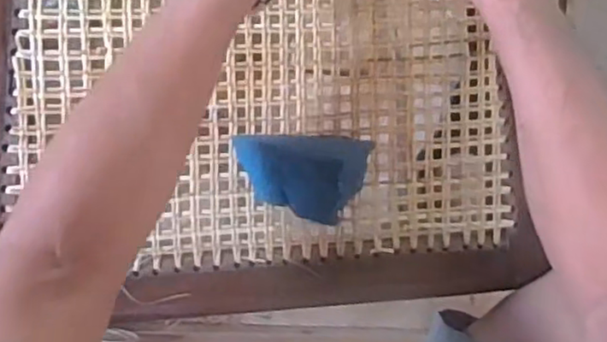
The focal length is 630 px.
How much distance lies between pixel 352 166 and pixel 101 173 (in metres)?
0.200

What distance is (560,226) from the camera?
1.330ft

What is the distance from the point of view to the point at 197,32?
1.249 ft

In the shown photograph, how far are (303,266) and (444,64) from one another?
0.687 ft

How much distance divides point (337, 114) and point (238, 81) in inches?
3.41

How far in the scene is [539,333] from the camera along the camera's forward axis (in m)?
0.529

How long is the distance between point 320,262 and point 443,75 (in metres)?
0.191

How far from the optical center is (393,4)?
53.0 cm

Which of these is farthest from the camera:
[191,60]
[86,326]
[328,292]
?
[328,292]

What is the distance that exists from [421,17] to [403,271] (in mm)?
217

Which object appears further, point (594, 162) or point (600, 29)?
point (600, 29)

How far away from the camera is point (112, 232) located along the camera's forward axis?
14.18 inches

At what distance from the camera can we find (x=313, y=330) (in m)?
0.954

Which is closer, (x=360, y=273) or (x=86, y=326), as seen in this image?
(x=86, y=326)

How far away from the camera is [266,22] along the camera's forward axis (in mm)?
513

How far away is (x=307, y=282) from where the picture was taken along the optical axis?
532 millimetres

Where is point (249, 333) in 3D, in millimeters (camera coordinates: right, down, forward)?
(-80, 238, 929)

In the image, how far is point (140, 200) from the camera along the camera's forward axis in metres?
0.375

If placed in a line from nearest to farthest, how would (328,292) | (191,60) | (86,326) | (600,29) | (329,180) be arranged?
(86,326) → (191,60) → (329,180) → (328,292) → (600,29)

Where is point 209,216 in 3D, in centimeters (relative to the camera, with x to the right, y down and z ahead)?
(-7.7, 3.7, 51.3)

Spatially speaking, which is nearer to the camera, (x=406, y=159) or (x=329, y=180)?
(x=329, y=180)

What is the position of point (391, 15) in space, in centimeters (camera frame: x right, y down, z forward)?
(7.4, -13.0, 53.0)

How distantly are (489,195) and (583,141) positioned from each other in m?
0.167
